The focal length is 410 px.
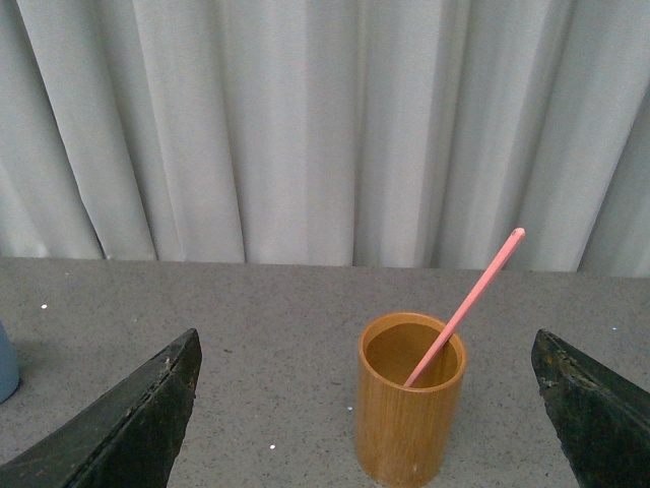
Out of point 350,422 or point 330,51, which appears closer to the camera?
point 350,422

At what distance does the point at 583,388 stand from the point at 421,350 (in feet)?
0.911

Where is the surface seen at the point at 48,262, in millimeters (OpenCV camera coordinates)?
(-444, 22, 643)

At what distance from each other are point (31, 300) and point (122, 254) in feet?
0.442

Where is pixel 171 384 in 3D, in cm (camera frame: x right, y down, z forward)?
(-3.2, 2.9, 8.5)

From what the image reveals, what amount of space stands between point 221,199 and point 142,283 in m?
0.172

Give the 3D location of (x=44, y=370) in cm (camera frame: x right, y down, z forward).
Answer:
(-32.1, 13.9, 45.6)

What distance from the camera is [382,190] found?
0.606 m

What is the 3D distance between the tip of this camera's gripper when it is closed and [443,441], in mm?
275

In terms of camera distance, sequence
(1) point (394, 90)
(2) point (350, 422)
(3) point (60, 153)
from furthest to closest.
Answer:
(3) point (60, 153) > (1) point (394, 90) > (2) point (350, 422)

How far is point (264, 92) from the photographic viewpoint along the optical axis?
52.0cm

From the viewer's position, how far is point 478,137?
56.5 cm

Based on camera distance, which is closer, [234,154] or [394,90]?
[394,90]

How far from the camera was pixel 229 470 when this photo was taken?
0.358 m

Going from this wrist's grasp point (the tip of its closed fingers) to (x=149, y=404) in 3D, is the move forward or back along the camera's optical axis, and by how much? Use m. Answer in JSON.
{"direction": "back", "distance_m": 0.023}

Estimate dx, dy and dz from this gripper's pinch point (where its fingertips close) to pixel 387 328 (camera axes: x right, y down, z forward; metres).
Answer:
(0.044, 0.044, 0.235)

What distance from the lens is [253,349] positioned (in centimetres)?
48.4

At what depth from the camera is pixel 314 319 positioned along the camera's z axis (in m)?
0.529

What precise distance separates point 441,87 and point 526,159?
17.2 centimetres

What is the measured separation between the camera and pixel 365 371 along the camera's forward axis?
30.2 centimetres

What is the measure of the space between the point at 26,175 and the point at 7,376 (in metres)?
0.301

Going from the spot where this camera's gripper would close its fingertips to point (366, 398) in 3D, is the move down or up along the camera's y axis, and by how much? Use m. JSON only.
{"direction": "down", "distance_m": 0.093}

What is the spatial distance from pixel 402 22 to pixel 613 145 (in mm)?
317

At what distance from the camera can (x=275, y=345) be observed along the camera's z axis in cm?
48.9

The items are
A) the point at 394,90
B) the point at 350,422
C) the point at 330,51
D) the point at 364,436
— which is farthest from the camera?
the point at 394,90

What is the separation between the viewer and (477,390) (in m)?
0.432

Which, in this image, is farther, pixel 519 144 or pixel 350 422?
pixel 519 144
